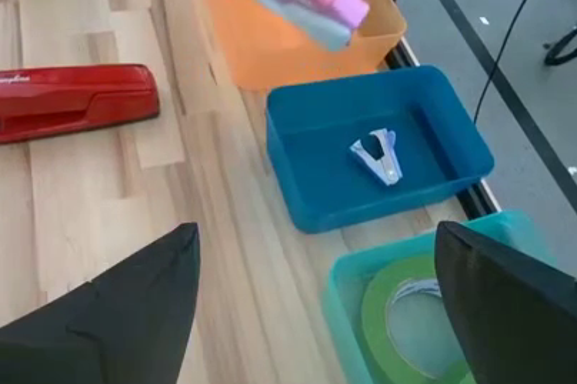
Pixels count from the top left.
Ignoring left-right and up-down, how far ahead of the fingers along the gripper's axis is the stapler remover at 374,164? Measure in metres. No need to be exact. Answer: 0.33 metres
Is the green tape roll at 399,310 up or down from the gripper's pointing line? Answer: down
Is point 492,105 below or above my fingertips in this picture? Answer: above
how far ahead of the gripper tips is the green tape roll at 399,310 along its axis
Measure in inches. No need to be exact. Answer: 9 inches
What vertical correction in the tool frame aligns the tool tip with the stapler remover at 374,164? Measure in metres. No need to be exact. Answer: 0.11 metres down
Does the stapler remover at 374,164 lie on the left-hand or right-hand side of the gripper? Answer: right
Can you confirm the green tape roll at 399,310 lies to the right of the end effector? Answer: yes
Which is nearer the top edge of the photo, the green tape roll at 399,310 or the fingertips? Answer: the fingertips
